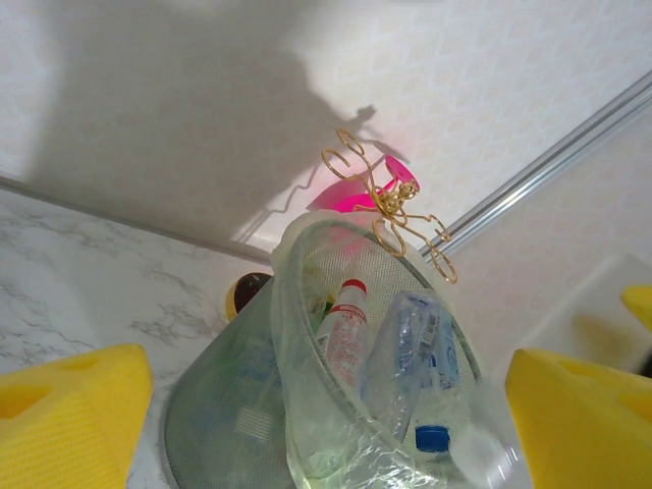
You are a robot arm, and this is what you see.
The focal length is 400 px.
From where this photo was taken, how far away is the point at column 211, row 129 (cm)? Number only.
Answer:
53.8
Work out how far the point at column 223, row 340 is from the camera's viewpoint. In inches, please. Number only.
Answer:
15.5
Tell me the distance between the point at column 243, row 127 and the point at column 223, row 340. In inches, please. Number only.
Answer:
11.8
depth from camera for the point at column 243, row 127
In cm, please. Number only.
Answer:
54.8
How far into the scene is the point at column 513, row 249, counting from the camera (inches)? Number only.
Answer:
31.6
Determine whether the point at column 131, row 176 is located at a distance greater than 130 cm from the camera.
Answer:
no
